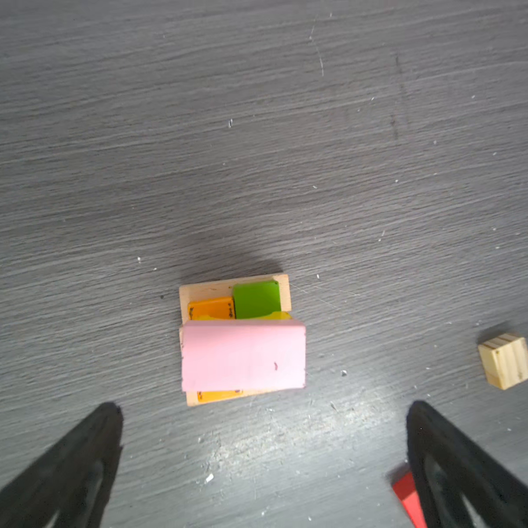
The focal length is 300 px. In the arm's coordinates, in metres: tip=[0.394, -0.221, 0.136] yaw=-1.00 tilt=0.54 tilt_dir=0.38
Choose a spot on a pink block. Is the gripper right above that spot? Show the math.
Pink block: at (243, 356)
Spot straight below the gripper: (245, 378)
Gap right in the image ≈ -0.001 m
Gap up in the image ≈ 0.010 m
Image right, in the arm's axes = (cos(yaw), sin(yaw)) = (cos(-1.00), sin(-1.00)) = (0.540, -0.841)
Image up, in the arm's axes = (-sin(yaw), cos(yaw)) = (0.841, 0.540)
Move = gap right × image right + gap up × image up = -0.001 × (0.540, -0.841) + 0.010 × (0.841, 0.540) = (0.008, 0.006) m
Goal = tip + move = (0.394, -0.221) + (0.008, 0.006) = (0.402, -0.215) m
Distance to move = √(0.008² + 0.006²) = 0.010 m
Lined up (within 0.02 m)? 0.010 < 0.02, so yes
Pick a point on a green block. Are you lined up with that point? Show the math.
Green block: at (256, 299)
Spot straight below the gripper: (245, 378)
Gap right in the image ≈ 0.011 m
Gap up in the image ≈ 0.030 m
Image right, in the arm's axes = (cos(yaw), sin(yaw)) = (cos(-1.00), sin(-1.00)) = (0.540, -0.841)
Image up, in the arm's axes = (-sin(yaw), cos(yaw)) = (0.841, 0.540)
Move = gap right × image right + gap up × image up = 0.011 × (0.540, -0.841) + 0.030 × (0.841, 0.540) = (0.031, 0.007) m
Goal = tip + move = (0.394, -0.221) + (0.031, 0.007) = (0.425, -0.214) m
Distance to move = √(0.031² + 0.007²) = 0.032 m
Lined up (within 0.02 m)? 0.032 ≥ 0.02, so no
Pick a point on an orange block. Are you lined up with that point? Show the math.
Orange block: at (211, 308)
Spot straight below the gripper: (245, 378)
Gap right in the image ≈ -0.017 m
Gap up in the image ≈ 0.025 m
Image right, in the arm's axes = (cos(yaw), sin(yaw)) = (cos(-1.00), sin(-1.00)) = (0.540, -0.841)
Image up, in the arm's axes = (-sin(yaw), cos(yaw)) = (0.841, 0.540)
Move = gap right × image right + gap up × image up = -0.017 × (0.540, -0.841) + 0.025 × (0.841, 0.540) = (0.012, 0.028) m
Goal = tip + move = (0.394, -0.221) + (0.012, 0.028) = (0.406, -0.193) m
Distance to move = √(0.012² + 0.028²) = 0.030 m
Lined up (within 0.02 m)? 0.030 ≥ 0.02, so no
